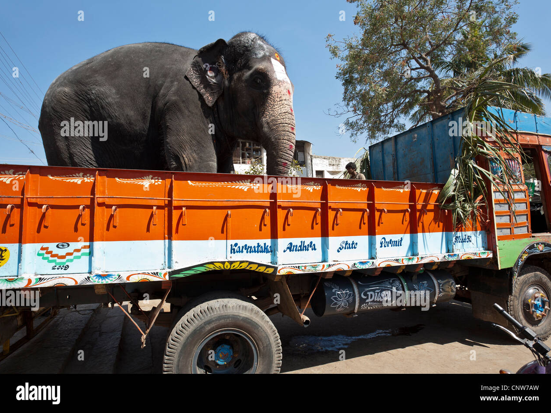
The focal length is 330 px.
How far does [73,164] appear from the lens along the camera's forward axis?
4340 mm

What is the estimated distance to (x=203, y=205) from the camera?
10.2ft

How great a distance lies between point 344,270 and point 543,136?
439cm

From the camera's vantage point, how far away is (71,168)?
277 cm

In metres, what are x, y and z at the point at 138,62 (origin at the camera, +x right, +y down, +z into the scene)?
(-1.89, -1.99, 4.64)

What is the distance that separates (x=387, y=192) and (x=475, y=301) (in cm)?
263

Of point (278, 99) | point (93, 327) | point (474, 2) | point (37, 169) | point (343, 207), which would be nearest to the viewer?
point (37, 169)

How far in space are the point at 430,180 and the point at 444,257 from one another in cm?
161

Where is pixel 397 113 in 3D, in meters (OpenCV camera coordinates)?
(4.95, -3.78, 13.51)

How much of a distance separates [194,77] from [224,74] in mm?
428

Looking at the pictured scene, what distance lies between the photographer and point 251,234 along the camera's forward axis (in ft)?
10.7

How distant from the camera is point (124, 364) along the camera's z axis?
4344 mm

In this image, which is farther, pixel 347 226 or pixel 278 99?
pixel 278 99

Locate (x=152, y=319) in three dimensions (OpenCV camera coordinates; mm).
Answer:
(-1182, 1082, 3210)

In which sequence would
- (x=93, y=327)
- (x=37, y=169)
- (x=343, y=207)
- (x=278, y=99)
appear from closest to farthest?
(x=37, y=169) → (x=343, y=207) → (x=278, y=99) → (x=93, y=327)

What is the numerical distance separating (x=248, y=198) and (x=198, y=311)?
1151 mm

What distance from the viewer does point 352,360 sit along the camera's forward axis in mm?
4291

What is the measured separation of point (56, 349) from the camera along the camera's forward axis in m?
4.41

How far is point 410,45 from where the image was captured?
39.1 ft

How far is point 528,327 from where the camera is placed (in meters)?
4.84

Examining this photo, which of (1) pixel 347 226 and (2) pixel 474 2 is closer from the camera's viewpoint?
(1) pixel 347 226

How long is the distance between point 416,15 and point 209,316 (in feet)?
40.7
